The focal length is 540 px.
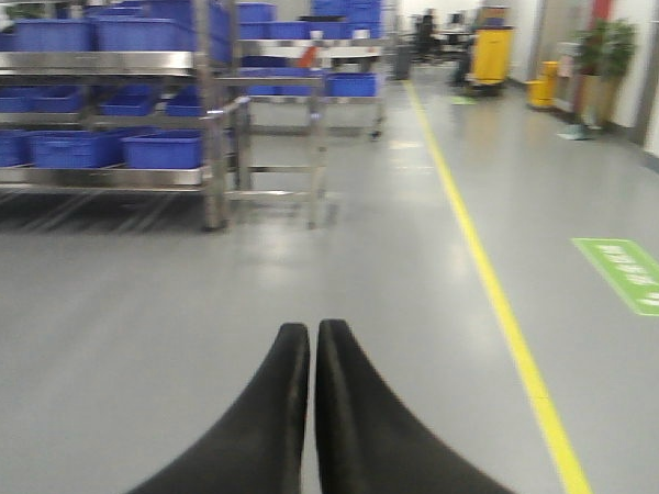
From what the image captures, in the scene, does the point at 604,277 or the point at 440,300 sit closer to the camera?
the point at 440,300

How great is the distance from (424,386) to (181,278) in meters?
1.173

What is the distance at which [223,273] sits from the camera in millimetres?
2353

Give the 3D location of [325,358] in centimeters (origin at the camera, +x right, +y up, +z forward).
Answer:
(-0.1, -2.0, 10.1)

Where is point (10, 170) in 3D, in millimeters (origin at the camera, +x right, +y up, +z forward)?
(-1587, 381, 2672)

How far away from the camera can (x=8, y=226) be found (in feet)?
9.629

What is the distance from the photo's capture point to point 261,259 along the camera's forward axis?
2489 millimetres

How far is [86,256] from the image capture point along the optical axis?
254.9cm

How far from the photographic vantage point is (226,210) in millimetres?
2872

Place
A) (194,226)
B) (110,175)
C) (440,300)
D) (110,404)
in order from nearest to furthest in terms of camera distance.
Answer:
1. (110,404)
2. (440,300)
3. (110,175)
4. (194,226)

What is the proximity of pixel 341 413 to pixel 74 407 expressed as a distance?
1.689m

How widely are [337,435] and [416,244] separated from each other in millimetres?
2604

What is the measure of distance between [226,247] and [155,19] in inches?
42.32

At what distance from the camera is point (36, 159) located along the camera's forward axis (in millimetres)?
2658

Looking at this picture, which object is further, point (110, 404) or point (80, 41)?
point (80, 41)

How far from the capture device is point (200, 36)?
94.16 inches

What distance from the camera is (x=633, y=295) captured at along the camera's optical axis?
2177 mm

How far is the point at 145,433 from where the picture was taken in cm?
145.7

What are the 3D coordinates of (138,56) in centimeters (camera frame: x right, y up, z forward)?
(-85.0, 85.2, 238.3)

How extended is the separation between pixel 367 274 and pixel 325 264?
0.216 metres

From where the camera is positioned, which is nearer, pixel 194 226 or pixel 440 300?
pixel 440 300

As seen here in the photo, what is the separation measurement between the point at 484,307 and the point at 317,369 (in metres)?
2.061

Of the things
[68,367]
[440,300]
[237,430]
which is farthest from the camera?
[440,300]
